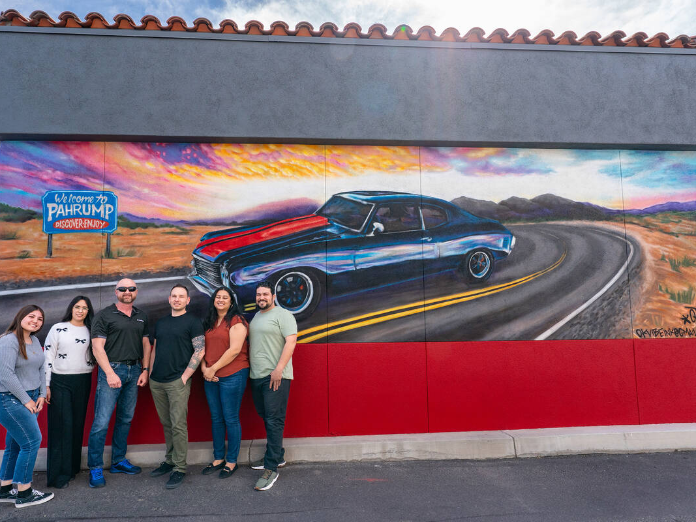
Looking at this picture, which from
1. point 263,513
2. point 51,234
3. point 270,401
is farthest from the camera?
point 51,234

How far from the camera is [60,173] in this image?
17.4 ft

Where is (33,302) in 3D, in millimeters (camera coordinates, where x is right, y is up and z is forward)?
(-3678, -485, 5083)

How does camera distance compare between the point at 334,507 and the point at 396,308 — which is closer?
the point at 334,507

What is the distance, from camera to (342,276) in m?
5.49

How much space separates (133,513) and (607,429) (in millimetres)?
5248

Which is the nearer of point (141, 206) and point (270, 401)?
point (270, 401)

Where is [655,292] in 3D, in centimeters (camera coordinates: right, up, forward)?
(412, -43, 596)

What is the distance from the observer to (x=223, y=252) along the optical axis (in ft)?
17.6

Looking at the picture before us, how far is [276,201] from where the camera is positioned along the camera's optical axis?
554cm

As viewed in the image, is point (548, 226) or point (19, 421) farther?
point (548, 226)

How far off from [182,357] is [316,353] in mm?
1575

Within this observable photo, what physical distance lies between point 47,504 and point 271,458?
1.93 meters

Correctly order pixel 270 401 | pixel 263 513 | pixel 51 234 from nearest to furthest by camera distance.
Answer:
1. pixel 263 513
2. pixel 270 401
3. pixel 51 234

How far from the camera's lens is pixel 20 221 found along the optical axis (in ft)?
17.0

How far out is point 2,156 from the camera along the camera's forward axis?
17.2ft

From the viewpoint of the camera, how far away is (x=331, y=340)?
17.6ft

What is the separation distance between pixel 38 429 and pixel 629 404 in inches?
259

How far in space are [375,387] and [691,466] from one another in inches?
134

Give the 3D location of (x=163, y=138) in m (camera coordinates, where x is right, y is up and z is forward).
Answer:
(-2.30, 1.52, 5.43)

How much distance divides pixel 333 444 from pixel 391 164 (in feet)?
11.5

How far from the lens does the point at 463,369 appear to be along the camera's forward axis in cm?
551

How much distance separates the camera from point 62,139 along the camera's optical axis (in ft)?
17.5
